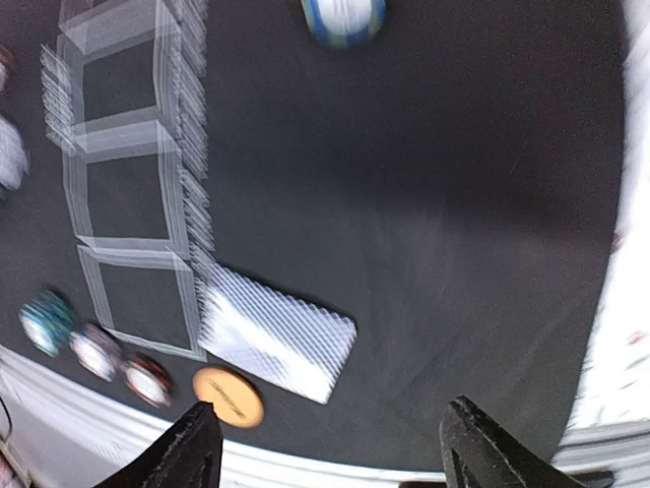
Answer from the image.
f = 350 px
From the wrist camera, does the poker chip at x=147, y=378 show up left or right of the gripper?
Left.
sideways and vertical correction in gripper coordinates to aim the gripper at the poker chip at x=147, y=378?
Left by 14.6 centimetres, then down by 11.5 centimetres.
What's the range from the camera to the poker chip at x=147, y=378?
24.0 centimetres.
